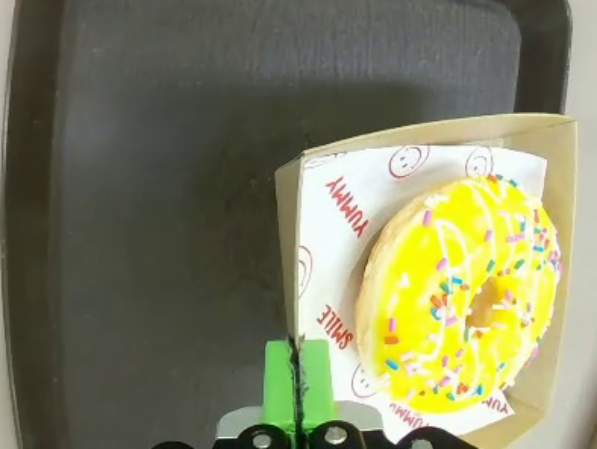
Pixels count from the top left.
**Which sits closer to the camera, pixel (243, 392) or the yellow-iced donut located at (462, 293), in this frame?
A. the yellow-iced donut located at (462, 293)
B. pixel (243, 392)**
A.

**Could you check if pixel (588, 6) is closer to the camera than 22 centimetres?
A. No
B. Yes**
A.

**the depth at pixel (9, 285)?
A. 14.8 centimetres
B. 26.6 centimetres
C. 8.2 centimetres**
B.

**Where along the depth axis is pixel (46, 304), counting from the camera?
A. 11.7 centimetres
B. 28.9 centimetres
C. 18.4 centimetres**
B.

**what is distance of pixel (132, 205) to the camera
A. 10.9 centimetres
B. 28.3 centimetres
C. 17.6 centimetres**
B.

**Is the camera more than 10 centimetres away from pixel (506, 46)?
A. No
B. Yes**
B.

